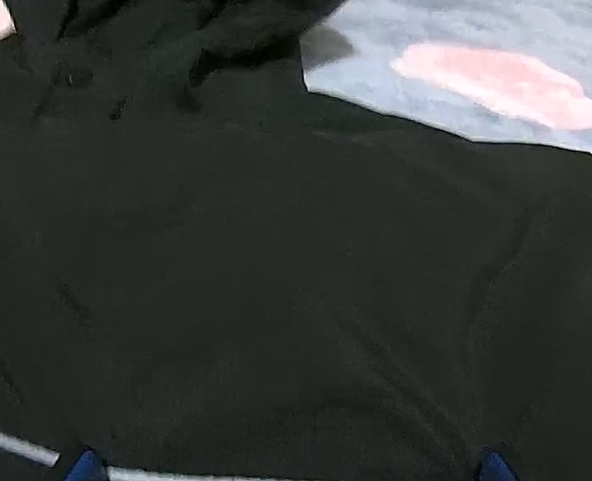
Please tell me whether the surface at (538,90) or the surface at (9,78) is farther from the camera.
surface at (538,90)
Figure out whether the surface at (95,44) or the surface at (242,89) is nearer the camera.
surface at (242,89)
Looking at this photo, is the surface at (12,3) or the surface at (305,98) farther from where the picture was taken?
surface at (12,3)
